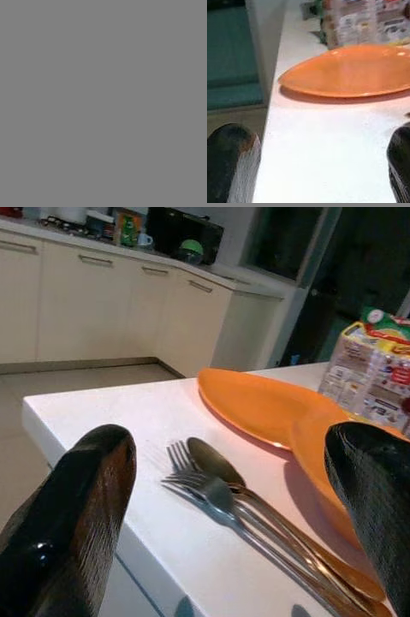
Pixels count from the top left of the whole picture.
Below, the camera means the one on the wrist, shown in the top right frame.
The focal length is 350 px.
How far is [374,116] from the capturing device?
1.214 feet

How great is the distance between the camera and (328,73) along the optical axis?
52.0 centimetres

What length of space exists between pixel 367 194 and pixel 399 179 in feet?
0.53

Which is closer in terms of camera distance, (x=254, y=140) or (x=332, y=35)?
(x=254, y=140)

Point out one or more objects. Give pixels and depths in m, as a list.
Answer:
- plate [361,71]: 0.519 m

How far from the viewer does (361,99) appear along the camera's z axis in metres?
0.41

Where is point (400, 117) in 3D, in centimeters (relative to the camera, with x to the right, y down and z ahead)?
(9.2, 1.6, 35.9)

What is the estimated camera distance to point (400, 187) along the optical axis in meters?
0.10

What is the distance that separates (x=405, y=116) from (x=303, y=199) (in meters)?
0.15

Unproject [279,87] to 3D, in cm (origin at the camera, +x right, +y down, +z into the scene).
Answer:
(-4.0, -1.8, 48.5)

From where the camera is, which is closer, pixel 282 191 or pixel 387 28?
pixel 282 191

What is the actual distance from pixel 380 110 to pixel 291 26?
615 mm

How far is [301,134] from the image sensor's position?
0.35 meters

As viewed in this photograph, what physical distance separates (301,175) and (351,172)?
0.131ft

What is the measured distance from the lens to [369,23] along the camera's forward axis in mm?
608

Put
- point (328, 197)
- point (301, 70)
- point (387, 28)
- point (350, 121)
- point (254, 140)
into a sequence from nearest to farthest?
point (254, 140) → point (328, 197) → point (350, 121) → point (301, 70) → point (387, 28)

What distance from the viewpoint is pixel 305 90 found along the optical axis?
41.6cm

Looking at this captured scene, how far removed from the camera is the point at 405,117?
35.7cm
